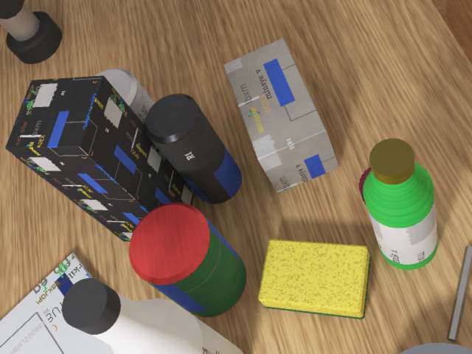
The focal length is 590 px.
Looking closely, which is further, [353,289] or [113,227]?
[113,227]

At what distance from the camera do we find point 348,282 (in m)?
0.511

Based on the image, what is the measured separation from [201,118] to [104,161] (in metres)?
0.099

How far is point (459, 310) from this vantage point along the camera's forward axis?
1.605ft

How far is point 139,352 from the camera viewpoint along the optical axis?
38.5cm

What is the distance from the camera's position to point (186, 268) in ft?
1.551

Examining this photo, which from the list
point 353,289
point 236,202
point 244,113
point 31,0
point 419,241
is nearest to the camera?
point 419,241

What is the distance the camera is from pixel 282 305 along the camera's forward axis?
0.530 meters

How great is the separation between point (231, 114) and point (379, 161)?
29.4 centimetres

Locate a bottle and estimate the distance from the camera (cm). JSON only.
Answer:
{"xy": [139, 323], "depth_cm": 37.5}

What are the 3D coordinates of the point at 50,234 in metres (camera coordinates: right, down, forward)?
(-0.213, 0.066, 0.675)

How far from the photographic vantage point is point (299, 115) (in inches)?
21.74

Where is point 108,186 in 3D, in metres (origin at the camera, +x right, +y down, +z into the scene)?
(-0.110, 0.009, 0.505)

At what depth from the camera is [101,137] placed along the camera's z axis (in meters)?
0.471

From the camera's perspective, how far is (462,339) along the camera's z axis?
0.485 m

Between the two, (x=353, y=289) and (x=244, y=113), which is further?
(x=244, y=113)

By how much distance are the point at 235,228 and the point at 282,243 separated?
2.79 inches

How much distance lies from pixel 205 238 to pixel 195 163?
9.1 cm
